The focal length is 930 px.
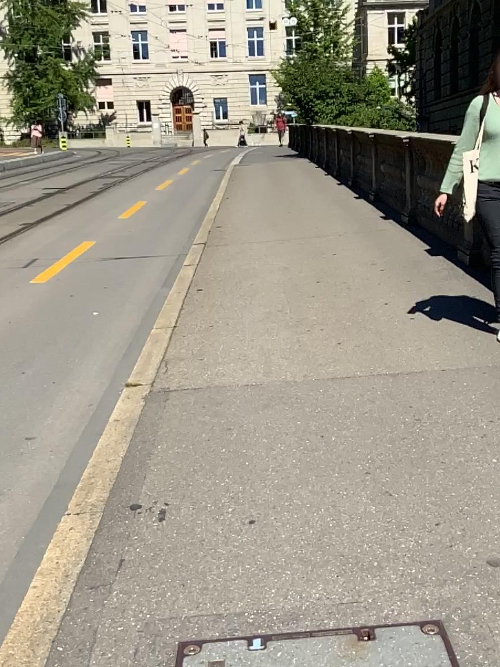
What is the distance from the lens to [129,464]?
3949 mm

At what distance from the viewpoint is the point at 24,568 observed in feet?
10.3

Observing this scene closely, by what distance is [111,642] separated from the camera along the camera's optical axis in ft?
8.51

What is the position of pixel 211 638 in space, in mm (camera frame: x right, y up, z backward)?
(-104, -835, -2552)

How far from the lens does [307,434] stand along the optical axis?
4.16 m

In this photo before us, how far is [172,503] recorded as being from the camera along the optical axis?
351 centimetres

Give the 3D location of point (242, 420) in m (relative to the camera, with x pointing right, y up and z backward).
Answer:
(-0.04, -0.41, -4.40)

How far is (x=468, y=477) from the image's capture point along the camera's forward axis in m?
3.53

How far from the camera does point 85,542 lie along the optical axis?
128 inches

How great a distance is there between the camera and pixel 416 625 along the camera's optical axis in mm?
2527

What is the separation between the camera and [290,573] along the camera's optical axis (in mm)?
2882
